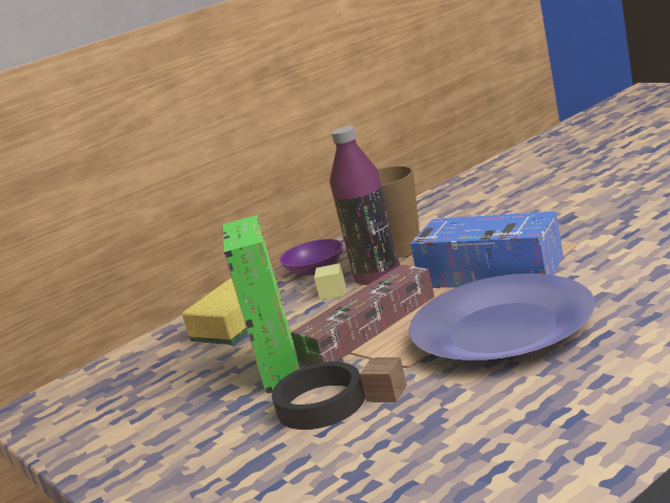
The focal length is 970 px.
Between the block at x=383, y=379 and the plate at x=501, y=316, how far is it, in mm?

184 millimetres or so.

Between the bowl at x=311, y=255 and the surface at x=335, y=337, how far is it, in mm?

337 millimetres or so.

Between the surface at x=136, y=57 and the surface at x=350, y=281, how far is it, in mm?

501 millimetres or so.

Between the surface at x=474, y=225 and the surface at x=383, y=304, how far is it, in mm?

166 millimetres or so.

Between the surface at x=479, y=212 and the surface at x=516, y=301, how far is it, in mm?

342 millimetres or so.

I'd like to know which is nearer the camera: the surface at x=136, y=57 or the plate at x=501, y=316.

The plate at x=501, y=316.

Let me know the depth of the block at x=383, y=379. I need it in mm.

969 millimetres from the camera.

